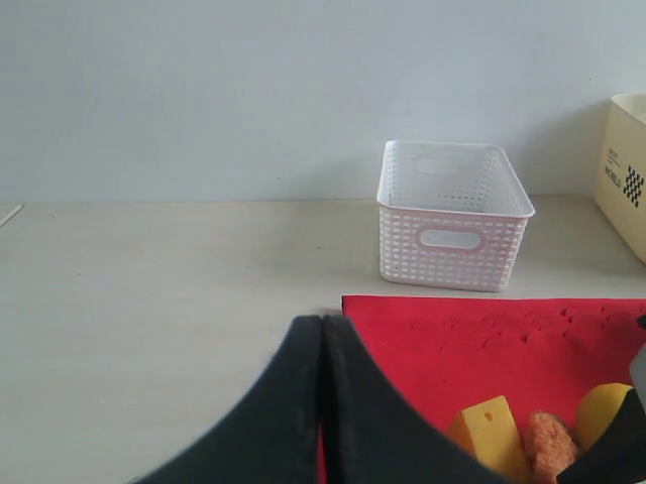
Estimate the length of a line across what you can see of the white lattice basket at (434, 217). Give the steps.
Real size ≈ 13.4 cm
Edges: (380, 209), (525, 221)
Size in the image = √((525 − 380)² + (221 − 209)²) = 145 px
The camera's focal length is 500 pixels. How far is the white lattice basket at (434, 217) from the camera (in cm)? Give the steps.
Depth = focal length × real size / size in the image = 500 × 13.4 / 145 = 46.2 cm
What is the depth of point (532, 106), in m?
0.655
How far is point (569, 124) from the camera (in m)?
0.664
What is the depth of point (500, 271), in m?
0.490
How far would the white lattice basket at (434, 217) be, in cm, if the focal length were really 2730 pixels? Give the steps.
Depth = focal length × real size / size in the image = 2730 × 13.4 / 145 = 252.3 cm
